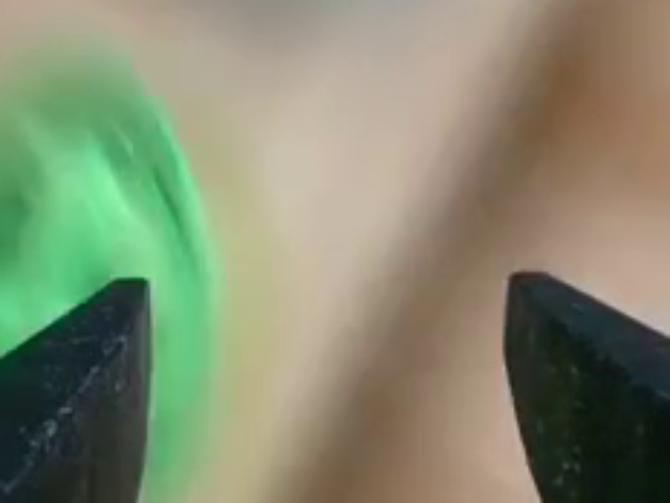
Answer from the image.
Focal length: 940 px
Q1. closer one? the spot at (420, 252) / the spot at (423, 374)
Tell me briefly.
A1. The spot at (420, 252), by the look of it.

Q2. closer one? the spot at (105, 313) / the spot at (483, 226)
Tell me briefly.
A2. The spot at (105, 313), by the look of it.

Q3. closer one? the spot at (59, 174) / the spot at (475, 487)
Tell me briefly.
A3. The spot at (475, 487), by the look of it.

